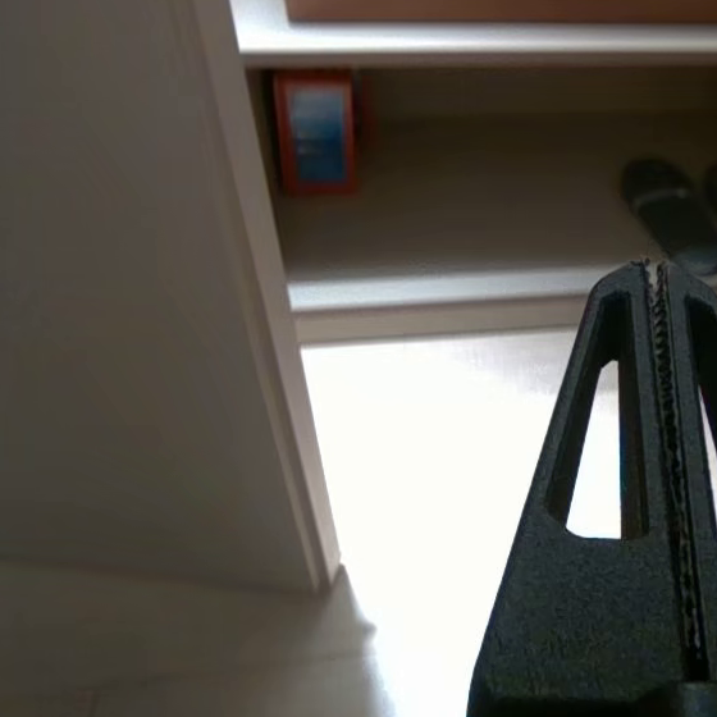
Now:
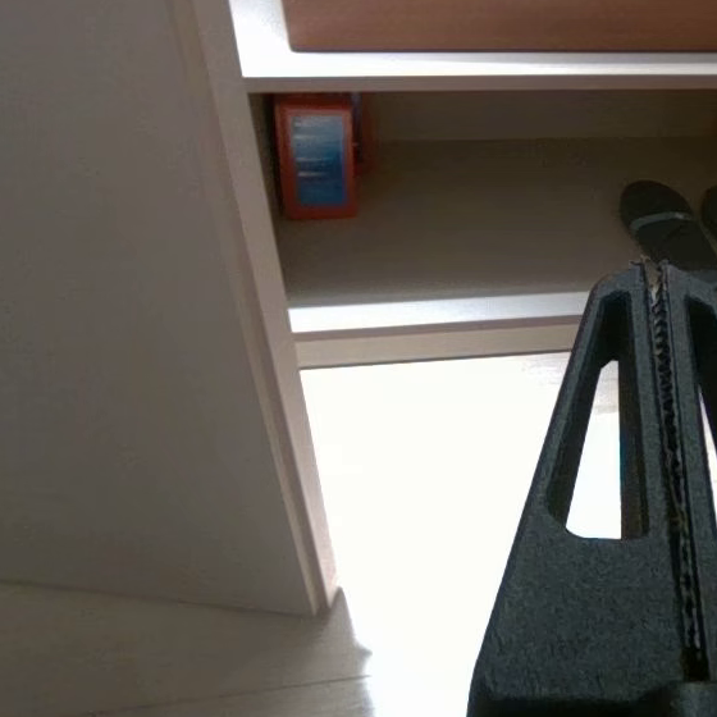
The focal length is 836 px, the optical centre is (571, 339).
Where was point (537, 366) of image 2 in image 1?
[537, 343]
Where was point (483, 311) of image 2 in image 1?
[483, 289]
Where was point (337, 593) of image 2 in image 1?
[339, 570]
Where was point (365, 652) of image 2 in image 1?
[369, 627]
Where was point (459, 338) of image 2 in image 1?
[459, 316]
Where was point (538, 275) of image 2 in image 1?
[539, 252]
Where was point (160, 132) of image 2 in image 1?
[156, 109]
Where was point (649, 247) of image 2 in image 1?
[651, 225]
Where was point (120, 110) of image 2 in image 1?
[116, 87]
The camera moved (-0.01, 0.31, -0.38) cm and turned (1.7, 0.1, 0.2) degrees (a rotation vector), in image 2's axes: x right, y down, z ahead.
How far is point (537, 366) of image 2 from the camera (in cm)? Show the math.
In image 1: (537, 343)
Lens distortion: small
Corrected for the turn = (537, 343) rotated by (-1.7, -0.1, -0.2) degrees = (536, 368)
Parallax in y = 368 - 366 = 2 px, too small to triangulate
Estimated depth ≈ 118.5 cm
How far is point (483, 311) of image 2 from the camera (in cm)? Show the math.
In image 1: (483, 289)
Lens distortion: small
Corrected for the turn = (483, 289) rotated by (-1.7, -0.1, -0.2) degrees = (482, 314)
Parallax in y = 314 - 311 = 3 px, too small to triangulate
Estimated depth ≈ 117.4 cm
